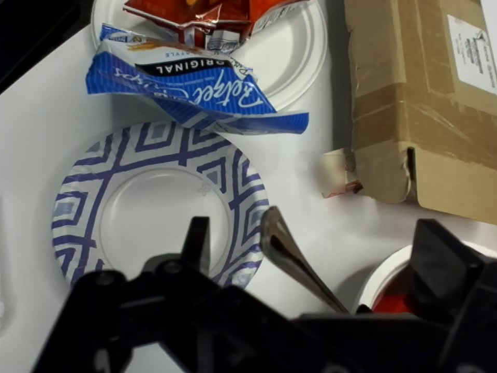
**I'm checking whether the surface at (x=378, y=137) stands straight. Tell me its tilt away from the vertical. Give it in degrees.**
39

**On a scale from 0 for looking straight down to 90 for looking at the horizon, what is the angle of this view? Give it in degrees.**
24

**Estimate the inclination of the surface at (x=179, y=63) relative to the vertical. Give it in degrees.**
73

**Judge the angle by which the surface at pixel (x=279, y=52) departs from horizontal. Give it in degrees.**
1

